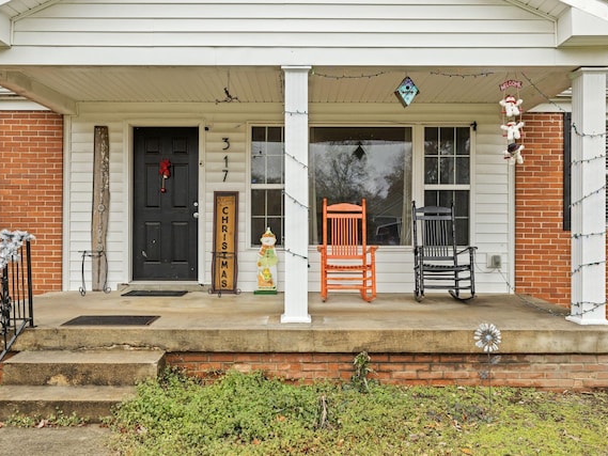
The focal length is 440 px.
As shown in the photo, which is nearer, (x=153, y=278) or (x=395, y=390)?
(x=395, y=390)

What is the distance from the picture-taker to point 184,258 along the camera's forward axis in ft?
17.5

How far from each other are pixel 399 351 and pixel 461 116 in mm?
3202

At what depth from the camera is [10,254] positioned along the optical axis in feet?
10.3

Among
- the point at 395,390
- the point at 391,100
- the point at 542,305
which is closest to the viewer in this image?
the point at 395,390

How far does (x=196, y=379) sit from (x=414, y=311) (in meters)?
2.05

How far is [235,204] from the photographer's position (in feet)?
17.2

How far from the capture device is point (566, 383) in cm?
347

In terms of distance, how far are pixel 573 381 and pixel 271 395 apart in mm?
2354

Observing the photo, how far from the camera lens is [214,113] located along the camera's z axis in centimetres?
526

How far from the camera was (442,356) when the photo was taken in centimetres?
344

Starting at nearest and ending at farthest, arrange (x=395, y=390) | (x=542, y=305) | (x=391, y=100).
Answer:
1. (x=395, y=390)
2. (x=542, y=305)
3. (x=391, y=100)

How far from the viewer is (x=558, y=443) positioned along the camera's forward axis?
2.69 m

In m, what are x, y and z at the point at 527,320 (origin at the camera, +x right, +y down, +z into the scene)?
(1.87, 0.78, 3.74)

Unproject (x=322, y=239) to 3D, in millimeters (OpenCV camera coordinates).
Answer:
(217, 142, 5318)

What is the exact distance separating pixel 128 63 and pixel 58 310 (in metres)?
2.33

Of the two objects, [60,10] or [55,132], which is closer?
[60,10]

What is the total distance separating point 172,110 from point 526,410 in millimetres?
4651

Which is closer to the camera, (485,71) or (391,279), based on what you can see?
(485,71)

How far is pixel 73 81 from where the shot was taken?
174 inches

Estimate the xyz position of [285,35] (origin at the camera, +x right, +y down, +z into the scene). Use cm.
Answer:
(-15, -161, 366)

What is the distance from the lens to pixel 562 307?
466cm

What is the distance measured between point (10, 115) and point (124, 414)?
416cm
